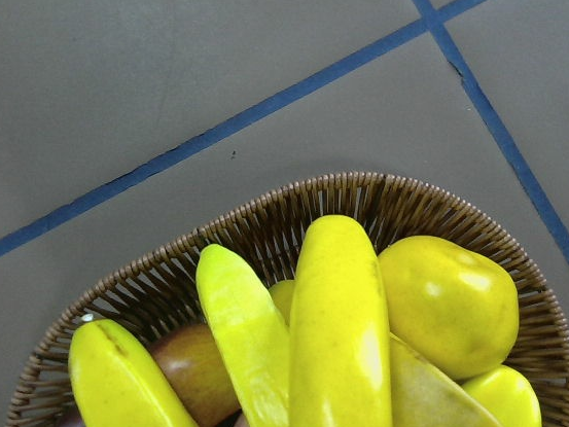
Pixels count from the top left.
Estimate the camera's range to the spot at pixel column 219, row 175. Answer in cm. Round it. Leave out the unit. 31
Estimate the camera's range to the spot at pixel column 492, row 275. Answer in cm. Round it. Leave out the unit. 24
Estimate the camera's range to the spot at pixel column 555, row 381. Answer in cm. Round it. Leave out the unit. 27
